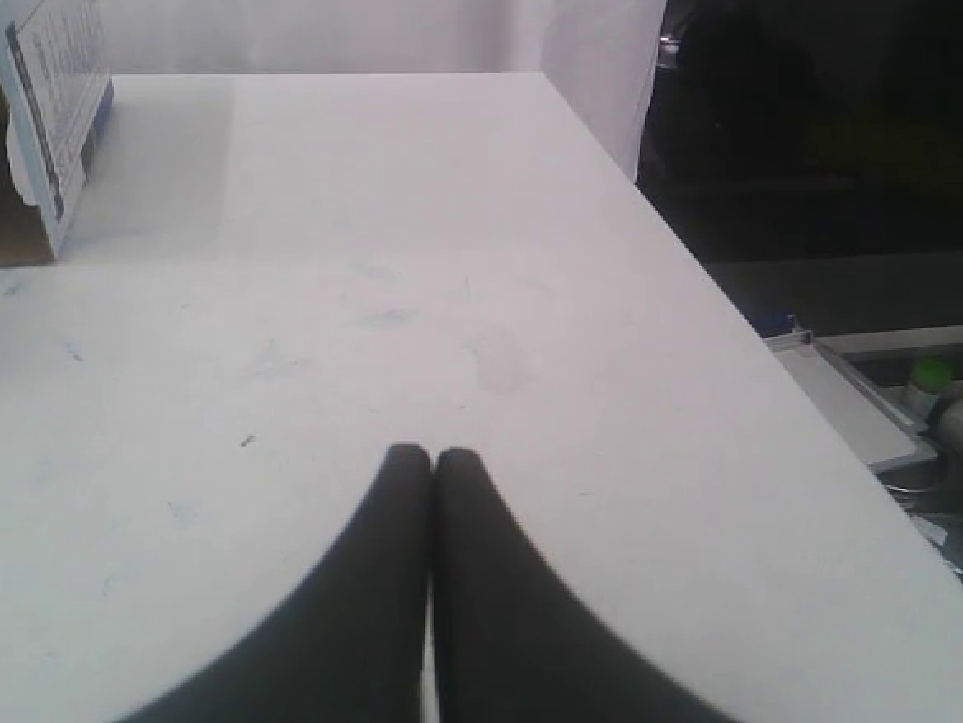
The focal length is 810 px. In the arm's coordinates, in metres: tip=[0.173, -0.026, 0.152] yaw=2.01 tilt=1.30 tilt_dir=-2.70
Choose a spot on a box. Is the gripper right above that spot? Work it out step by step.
Box: pixel (9, 61)
Where the gripper would land: below the image
Error right in the image ~ -0.209 m
Error up in the image ~ 0.318 m
Image right, in the arm's axes = (cos(yaw), sin(yaw)) = (cos(2.01), sin(2.01)) = (-0.425, 0.905)
Image up, in the arm's axes = (-sin(yaw), cos(yaw)) = (-0.905, -0.425)
Move = error right * image right + error up * image up = -0.209 * (-0.425, 0.905) + 0.318 * (-0.905, -0.425) = (-0.199, -0.324) m
New position = tip + move = (0.173, -0.026) + (-0.199, -0.324) = (-0.026, -0.350) m
Length of the move = sqrt((-0.199)**2 + (-0.324)**2) = 0.380 m
Lined up (within 0.02 m)? 0.380 >= 0.02, so no
